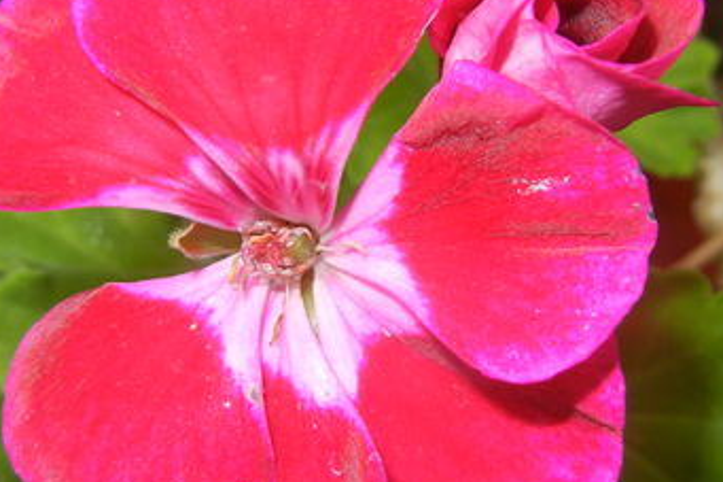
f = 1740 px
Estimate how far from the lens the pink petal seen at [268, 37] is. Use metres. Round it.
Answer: 0.11 m
